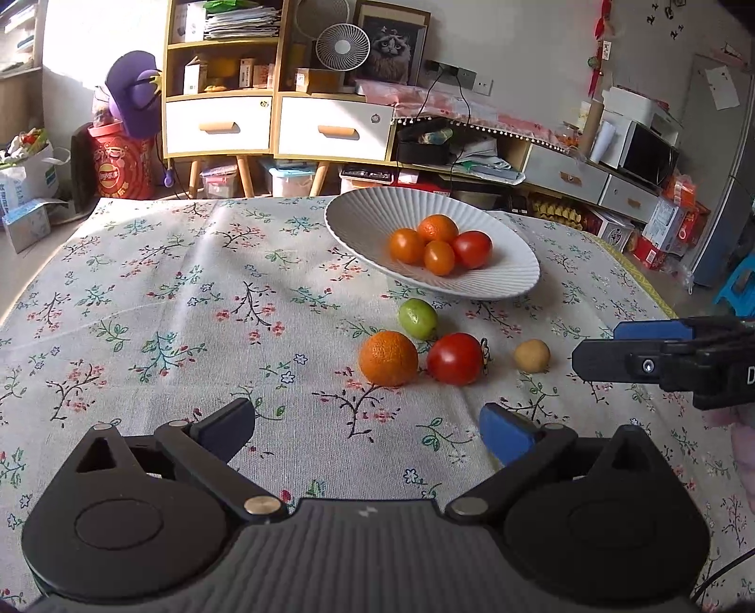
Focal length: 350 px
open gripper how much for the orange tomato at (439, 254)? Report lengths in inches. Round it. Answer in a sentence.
From the image, the width of the orange tomato at (439, 254) is estimated at 1 inch.
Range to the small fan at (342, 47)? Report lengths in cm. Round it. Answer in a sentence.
In camera coordinates, the small fan at (342, 47) has a depth of 88 centimeters.
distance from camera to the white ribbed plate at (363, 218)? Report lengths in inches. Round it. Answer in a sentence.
Measured from the camera, the white ribbed plate at (363, 218) is 13 inches away.
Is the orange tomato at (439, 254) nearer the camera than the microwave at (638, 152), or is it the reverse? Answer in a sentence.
Of the orange tomato at (439, 254) and the microwave at (638, 152), the shallower in depth is the orange tomato.
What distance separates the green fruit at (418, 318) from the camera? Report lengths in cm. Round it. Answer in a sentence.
In camera coordinates, the green fruit at (418, 318) has a depth of 24 centimeters.
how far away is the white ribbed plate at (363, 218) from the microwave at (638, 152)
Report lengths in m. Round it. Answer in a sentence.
The real-world distance between the microwave at (638, 152) and the white ribbed plate at (363, 218) is approximately 1.53 meters.
